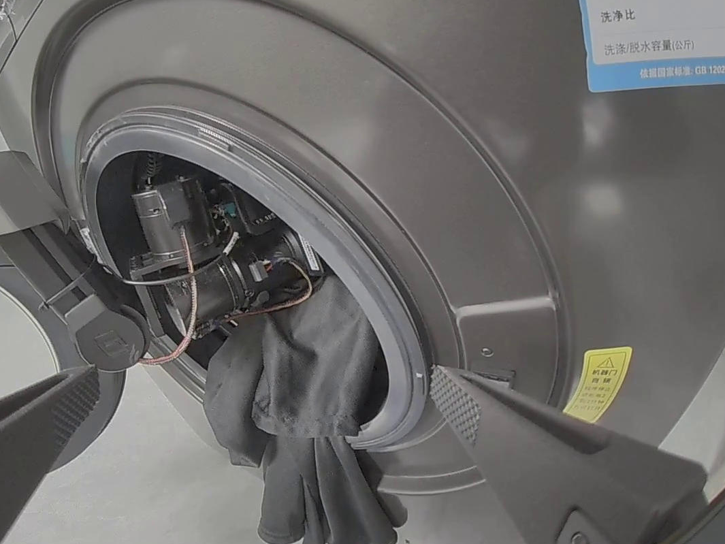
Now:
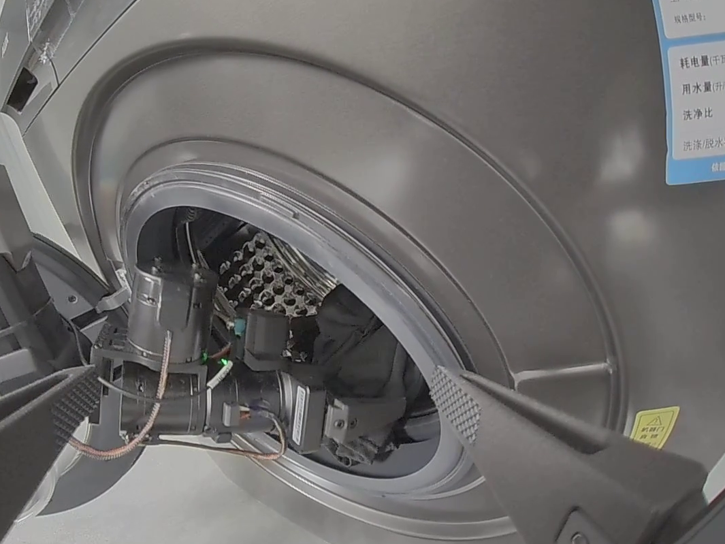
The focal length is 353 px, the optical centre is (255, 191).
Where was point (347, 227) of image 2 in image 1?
[288, 162]
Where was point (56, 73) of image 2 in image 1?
[14, 27]
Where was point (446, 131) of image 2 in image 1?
[373, 55]
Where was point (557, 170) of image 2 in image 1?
[485, 91]
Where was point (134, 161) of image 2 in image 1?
[90, 109]
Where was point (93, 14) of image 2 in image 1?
out of view
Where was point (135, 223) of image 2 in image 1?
[93, 172]
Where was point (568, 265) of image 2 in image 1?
[504, 193]
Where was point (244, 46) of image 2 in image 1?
out of view
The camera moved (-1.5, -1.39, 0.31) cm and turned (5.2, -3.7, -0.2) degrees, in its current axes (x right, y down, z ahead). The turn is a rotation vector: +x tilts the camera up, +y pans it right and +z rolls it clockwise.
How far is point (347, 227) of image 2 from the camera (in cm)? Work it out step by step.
In image 1: (288, 162)
Lens distortion: small
Corrected for the turn = (288, 162) rotated by (-5.2, 3.7, 0.2) degrees = (311, 194)
Disparity in x = 311 - 347 = -36 px
Pixels from centre = 311 - 255 = 56 px
Depth = (focal length · move right - pixels from centre · move ahead) / disparity = (353 · (-1.5) - 56 · 0.31) / (-36) = (-529.5 - 17.36) / (-36) = -546.86 / (-36) = 15.2 cm
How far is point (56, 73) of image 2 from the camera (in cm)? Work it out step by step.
In image 1: (14, 27)
Lens distortion: too large to triangulate
Estimated depth ≈ 23.5 cm
